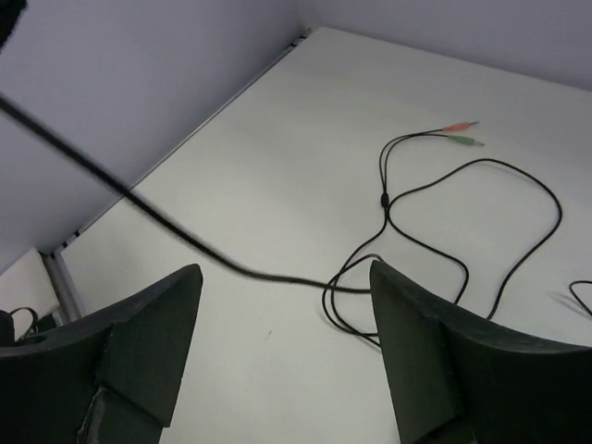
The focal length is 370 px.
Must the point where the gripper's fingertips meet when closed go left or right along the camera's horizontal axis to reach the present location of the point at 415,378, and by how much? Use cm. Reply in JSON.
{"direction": "right", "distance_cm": 3.6}

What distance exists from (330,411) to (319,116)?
1.485 ft

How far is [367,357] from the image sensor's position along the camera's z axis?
15.21 inches

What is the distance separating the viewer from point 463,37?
0.563m

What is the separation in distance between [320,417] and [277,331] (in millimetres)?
107

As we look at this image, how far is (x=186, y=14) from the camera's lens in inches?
26.24

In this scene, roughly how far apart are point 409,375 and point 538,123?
496 millimetres

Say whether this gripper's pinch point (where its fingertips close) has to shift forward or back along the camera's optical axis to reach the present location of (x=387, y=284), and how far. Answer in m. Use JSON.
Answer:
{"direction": "back", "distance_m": 0.023}

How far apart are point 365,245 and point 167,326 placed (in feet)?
1.208

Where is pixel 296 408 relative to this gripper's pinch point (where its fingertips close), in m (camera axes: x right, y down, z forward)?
(0.004, 0.174, 0.234)

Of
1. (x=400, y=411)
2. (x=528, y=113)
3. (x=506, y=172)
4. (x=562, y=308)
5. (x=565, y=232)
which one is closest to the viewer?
(x=400, y=411)

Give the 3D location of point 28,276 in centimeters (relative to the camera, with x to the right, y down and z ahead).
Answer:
(-48.3, 9.2, 64.7)

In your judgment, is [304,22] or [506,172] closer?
[506,172]

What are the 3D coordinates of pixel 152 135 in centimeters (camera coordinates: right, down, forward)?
(-29.3, -18.0, 73.3)

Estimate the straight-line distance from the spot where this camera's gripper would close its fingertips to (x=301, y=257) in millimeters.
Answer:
333

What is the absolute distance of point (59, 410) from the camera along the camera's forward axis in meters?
0.063

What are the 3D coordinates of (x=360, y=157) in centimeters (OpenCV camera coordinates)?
(9.2, -9.9, 54.1)

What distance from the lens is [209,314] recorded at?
0.482 meters

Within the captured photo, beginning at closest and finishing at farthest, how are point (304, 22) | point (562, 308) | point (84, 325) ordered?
point (84, 325) < point (562, 308) < point (304, 22)

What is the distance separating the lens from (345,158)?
1.803ft

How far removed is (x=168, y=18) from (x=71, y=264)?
470 millimetres

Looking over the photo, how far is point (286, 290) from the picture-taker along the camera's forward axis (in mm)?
463

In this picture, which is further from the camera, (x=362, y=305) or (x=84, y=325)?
(x=362, y=305)

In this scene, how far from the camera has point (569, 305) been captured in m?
0.349

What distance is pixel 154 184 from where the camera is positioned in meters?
0.678
